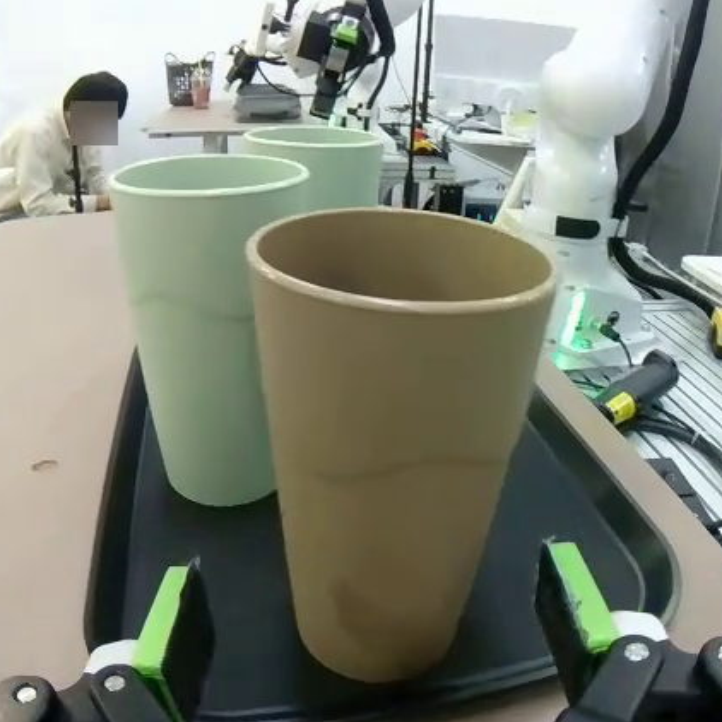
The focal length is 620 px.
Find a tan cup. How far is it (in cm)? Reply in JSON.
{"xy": [401, 319], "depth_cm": 13.3}
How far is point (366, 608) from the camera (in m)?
0.187
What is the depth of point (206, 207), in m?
0.215
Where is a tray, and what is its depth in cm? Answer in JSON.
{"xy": [264, 686], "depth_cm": 20.6}
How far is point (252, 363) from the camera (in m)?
0.262
